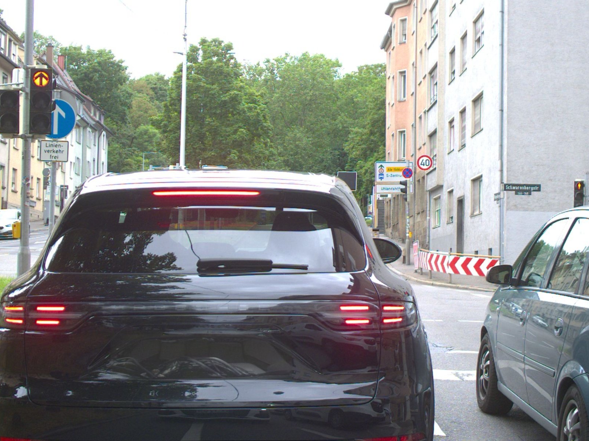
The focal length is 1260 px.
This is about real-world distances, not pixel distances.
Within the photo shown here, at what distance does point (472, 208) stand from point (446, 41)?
936cm

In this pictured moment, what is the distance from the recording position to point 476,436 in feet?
27.8

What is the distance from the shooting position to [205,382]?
485cm

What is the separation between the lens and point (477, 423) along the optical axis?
9.02m

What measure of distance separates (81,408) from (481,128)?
39.3 meters

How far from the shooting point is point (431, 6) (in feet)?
196

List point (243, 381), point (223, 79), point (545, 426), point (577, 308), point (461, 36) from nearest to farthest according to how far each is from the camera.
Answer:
point (243, 381) < point (577, 308) < point (545, 426) < point (461, 36) < point (223, 79)

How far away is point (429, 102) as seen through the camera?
5990 cm

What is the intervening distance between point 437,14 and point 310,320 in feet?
175

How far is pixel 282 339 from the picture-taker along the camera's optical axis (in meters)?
4.88

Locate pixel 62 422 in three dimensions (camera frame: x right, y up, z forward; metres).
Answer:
(-0.89, -0.78, 4.84)

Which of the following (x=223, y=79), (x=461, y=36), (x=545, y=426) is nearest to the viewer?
(x=545, y=426)

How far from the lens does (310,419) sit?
4.82m

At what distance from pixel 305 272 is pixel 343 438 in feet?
2.23

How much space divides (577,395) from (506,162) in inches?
1249

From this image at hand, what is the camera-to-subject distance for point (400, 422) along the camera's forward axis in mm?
4981

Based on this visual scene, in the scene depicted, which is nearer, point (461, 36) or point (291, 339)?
point (291, 339)

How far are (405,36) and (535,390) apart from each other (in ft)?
198

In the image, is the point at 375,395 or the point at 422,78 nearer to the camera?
the point at 375,395

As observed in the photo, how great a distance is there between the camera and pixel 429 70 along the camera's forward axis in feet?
197

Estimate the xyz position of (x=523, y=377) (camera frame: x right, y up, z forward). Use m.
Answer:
(1.50, -1.02, 8.28)

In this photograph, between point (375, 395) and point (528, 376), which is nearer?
point (375, 395)

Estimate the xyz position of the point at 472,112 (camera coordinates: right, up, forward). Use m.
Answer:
(6.49, 3.91, 46.07)
